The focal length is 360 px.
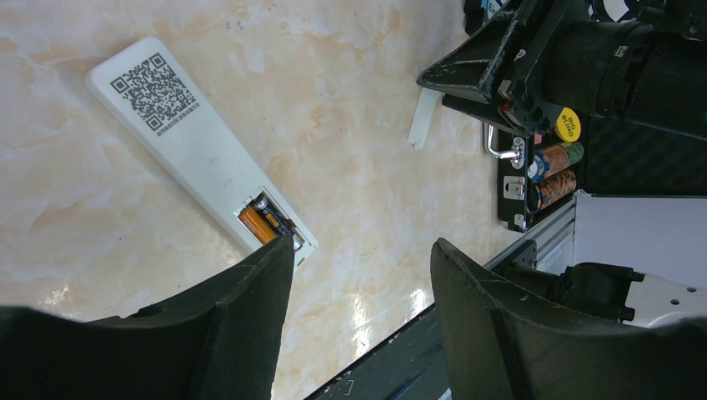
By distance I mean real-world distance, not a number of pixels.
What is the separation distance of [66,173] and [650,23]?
0.318m

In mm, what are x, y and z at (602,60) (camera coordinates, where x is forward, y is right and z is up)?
(219, 149, 86)

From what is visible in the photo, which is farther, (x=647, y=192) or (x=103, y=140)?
(x=647, y=192)

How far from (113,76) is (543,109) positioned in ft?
0.887

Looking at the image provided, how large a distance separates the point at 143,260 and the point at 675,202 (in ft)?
2.429

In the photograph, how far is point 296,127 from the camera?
24.0 centimetres

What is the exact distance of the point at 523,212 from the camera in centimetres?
43.3

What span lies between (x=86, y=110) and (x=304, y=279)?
0.535 ft

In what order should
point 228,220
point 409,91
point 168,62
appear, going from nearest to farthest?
point 168,62, point 228,220, point 409,91

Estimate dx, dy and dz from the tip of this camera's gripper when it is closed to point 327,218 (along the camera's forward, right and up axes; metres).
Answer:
(0.119, -0.024, 0.005)

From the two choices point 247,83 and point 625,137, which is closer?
point 247,83

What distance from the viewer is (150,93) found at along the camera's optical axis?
160 millimetres

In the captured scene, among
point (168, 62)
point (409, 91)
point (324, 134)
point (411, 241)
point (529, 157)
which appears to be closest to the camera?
point (168, 62)

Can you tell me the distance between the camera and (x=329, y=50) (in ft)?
0.824

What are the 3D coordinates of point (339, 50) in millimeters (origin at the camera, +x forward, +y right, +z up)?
(257, -14, 107)

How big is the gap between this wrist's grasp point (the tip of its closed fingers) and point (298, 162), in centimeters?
11.3

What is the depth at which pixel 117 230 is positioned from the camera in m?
0.176

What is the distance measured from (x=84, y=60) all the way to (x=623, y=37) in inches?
11.38

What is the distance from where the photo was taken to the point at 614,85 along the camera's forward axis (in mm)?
215

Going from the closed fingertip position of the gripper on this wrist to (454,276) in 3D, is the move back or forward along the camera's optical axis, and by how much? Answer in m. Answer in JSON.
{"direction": "back", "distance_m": 0.039}

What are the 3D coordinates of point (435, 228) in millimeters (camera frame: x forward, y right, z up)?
(370, 78, -29)

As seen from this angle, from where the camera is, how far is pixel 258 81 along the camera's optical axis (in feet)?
0.713

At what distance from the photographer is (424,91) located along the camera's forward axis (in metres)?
0.330

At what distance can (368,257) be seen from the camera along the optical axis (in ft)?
0.999

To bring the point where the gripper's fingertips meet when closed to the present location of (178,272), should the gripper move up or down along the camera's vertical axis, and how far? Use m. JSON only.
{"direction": "down", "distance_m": 0.021}

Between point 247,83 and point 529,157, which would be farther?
point 529,157

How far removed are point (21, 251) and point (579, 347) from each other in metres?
0.203
